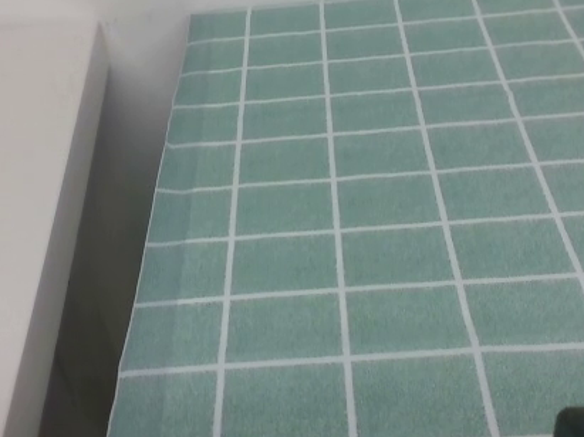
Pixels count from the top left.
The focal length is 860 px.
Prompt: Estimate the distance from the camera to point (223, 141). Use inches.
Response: 18.4 inches.

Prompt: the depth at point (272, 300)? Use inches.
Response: 14.3 inches.

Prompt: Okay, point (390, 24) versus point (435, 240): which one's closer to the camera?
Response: Point (435, 240).

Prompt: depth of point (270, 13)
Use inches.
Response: 22.8 inches.

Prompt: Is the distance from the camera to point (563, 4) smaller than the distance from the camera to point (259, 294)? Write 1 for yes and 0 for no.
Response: 0

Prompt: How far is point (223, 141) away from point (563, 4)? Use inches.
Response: 9.5 inches.

